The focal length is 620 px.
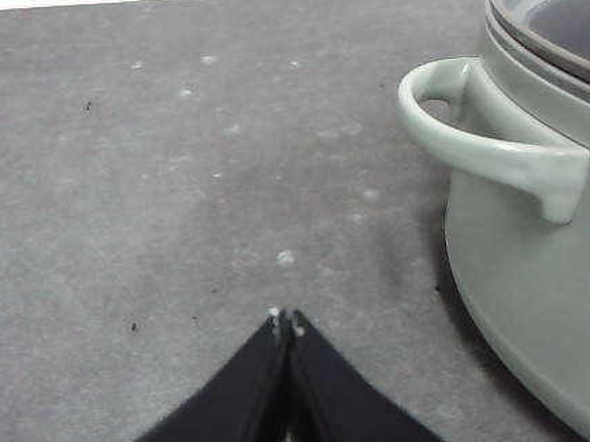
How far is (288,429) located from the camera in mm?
121

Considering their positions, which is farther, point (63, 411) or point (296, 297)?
point (296, 297)

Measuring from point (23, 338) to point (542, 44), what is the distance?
10.13 inches

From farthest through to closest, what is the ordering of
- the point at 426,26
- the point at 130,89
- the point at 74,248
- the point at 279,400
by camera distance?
the point at 426,26 > the point at 130,89 > the point at 74,248 > the point at 279,400

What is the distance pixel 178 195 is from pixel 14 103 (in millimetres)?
221

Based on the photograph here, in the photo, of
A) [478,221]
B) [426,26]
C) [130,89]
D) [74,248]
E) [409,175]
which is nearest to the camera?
[478,221]

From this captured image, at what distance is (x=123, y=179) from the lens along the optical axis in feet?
1.35

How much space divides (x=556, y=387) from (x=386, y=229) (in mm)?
148

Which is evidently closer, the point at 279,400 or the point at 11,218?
the point at 279,400

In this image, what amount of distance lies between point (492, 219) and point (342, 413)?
155mm

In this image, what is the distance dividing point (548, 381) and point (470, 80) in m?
0.11

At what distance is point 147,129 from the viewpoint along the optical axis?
468 mm

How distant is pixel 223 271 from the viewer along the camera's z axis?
1.084 feet

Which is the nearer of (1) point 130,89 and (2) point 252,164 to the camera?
(2) point 252,164

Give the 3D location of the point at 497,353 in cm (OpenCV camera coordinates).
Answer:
(8.2, 5.4, 25.5)

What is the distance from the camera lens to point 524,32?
19.5 centimetres

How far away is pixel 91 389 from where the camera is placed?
0.894ft

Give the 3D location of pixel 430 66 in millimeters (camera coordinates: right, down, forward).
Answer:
(49, -56, 225)

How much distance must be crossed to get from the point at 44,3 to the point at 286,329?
71.7 cm

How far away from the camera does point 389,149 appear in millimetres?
422

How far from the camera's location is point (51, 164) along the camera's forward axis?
43.1cm

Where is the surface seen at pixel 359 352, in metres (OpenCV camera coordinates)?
(0.029, 0.059, 0.282)

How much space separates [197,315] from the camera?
0.31m
